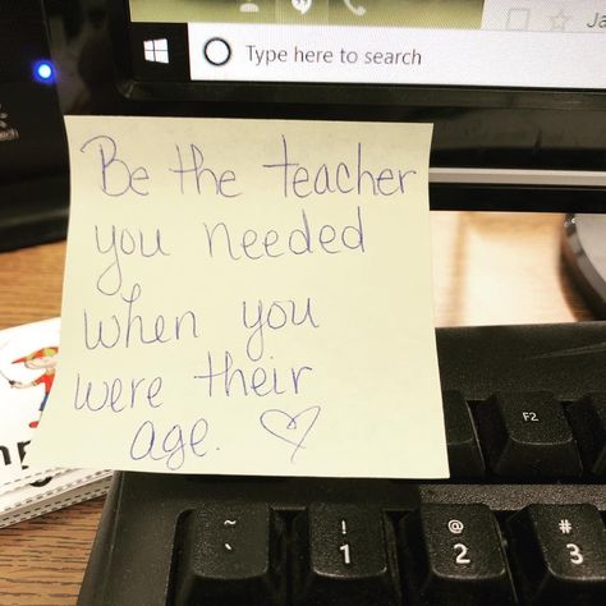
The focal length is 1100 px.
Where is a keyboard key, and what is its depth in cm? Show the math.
Location: (527, 436)
Edge pixels: (477, 407), (581, 469)
Size in the image = sqrt((581 - 477)^2 + (469 - 407)^2) = 121 px
Actual size: about 2.3 cm
Depth = focal length * actual size / size in the image = 1100 * 2.3 / 121 = 20.9 cm
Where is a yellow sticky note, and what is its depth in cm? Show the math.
Location: (246, 302)
Edge pixels: (65, 287), (430, 313)
Size in the image = sqrt((430 - 65)^2 + (313 - 287)^2) = 366 px
Actual size: about 7.1 cm
Depth = focal length * actual size / size in the image = 1100 * 7.1 / 366 = 21.3 cm
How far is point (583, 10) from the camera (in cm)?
21.6
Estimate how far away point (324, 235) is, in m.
0.218
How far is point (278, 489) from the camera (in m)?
0.207
